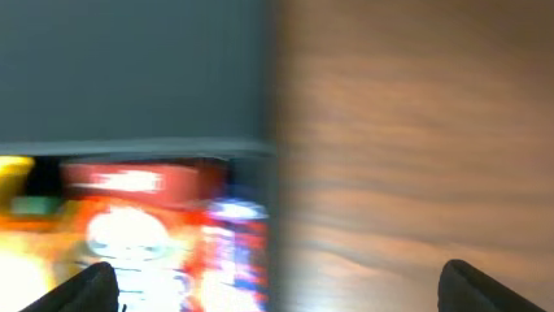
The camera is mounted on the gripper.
Comparing how far the surface at column 129, row 217 and the surface at column 378, row 233 are from the camera, the farther is the surface at column 378, row 233.
The Euclidean distance from the surface at column 356, row 285 to the surface at column 312, row 233 measures 0.04 m.
Relative to the camera, the surface at column 312, row 233 is deeper than the surface at column 446, row 294 by 0.17 m.
The 3D distance between the surface at column 378, row 233 and the surface at column 388, row 87 comes to 0.09 m.
The camera's distance to the surface at column 356, row 285 comes out to 0.26 m.
The range from the camera to the surface at column 480, row 285 is 0.08 m.
From the lens, the surface at column 388, row 87 is about 0.25 m away.
